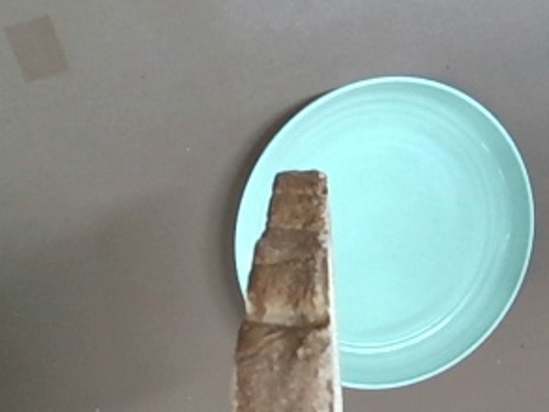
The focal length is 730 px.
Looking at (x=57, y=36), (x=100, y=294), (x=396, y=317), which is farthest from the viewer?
(x=396, y=317)

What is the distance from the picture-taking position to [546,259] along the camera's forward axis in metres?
0.502

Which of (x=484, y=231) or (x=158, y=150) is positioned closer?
(x=158, y=150)

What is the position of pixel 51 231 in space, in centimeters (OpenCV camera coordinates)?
(-12.5, 1.5, 42.5)

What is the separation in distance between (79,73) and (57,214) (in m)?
0.079

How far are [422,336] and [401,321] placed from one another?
0.018 m

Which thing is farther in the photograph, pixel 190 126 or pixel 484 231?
pixel 484 231

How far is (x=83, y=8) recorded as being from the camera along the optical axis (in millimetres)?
410

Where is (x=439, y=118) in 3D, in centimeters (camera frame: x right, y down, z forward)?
(10.4, -5.4, 45.2)

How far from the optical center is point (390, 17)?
1.469 feet

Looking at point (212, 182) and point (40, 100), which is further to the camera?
point (212, 182)

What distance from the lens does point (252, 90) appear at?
0.437 meters

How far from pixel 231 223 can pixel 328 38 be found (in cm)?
12.6

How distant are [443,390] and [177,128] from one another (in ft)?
0.844

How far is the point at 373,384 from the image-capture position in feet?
1.509

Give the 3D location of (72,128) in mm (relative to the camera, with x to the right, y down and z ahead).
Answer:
(-111, -42, 418)

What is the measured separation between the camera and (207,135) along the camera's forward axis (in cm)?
43.5

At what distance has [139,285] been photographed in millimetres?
441

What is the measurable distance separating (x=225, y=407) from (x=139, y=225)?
0.131 m

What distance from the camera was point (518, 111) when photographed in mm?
478

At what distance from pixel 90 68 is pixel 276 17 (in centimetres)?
10.9

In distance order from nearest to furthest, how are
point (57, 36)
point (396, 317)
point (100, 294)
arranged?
point (57, 36) → point (100, 294) → point (396, 317)

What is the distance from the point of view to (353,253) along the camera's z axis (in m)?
0.459
